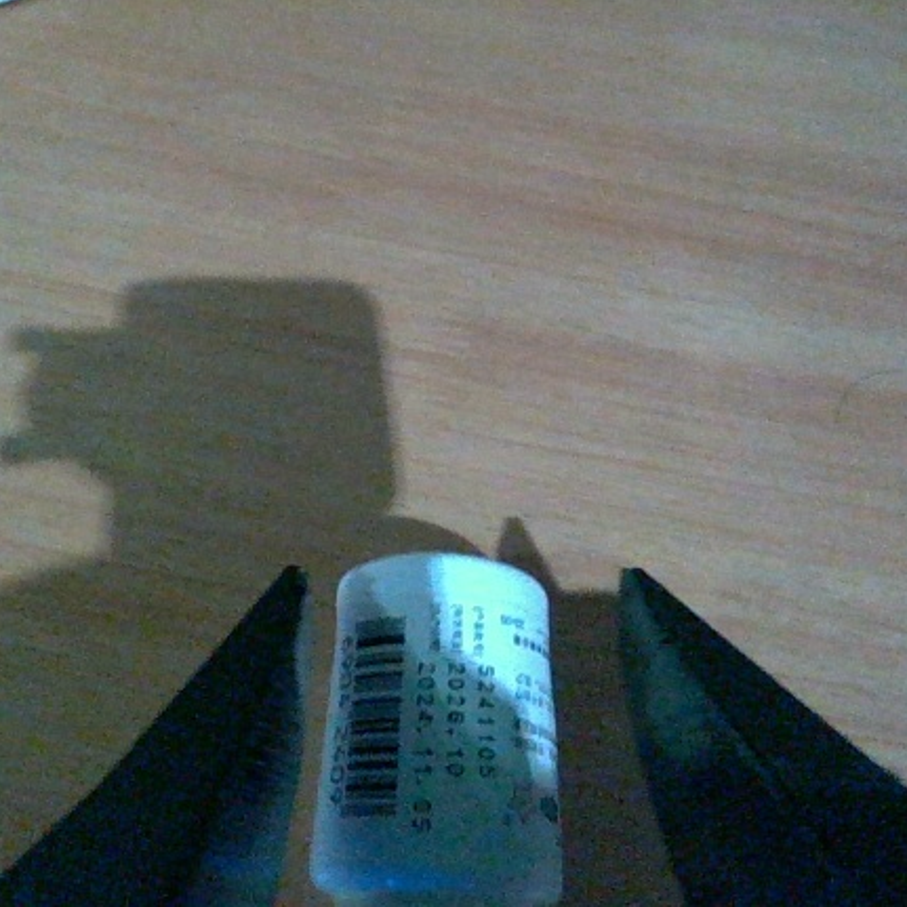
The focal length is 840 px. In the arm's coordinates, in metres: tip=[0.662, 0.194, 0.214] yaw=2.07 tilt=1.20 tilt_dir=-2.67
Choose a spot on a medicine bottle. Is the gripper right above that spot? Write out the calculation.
Medicine bottle: at (436, 741)
Where the gripper would land: (455, 599)
Offset right in the image ≈ -0.003 m
Offset up in the image ≈ -0.016 m
Image right, in the arm's axes = (cos(yaw), sin(yaw)) = (cos(2.07), sin(2.07)) = (-0.479, 0.878)
Image up, in the arm's axes = (-sin(yaw), cos(yaw)) = (-0.878, -0.479)
Move = offset right × image right + offset up × image up = -0.003 × (-0.479, 0.878) + (-0.016) × (-0.878, -0.479) = (0.015, 0.005) m
Target = tip + move = (0.662, 0.194) + (0.015, 0.005) = (0.677, 0.199) m
Distance to move = √(0.015² + 0.005²) = 0.016 m
Lined up (within 0.02 m)? 0.016 < 0.02, so yes
